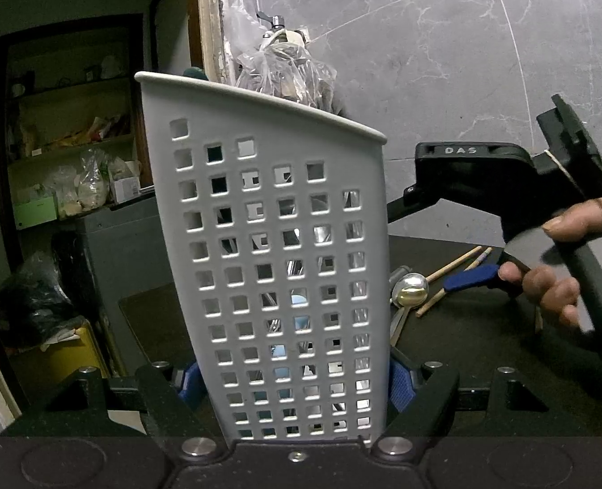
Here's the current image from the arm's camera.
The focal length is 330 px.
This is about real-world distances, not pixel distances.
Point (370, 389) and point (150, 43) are 82.8 inches apart.
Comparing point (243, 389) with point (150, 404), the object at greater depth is point (243, 389).
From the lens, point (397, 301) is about 12.3 inches away.
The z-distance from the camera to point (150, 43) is 61.4 inches.
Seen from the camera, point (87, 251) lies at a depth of 36.5 inches.
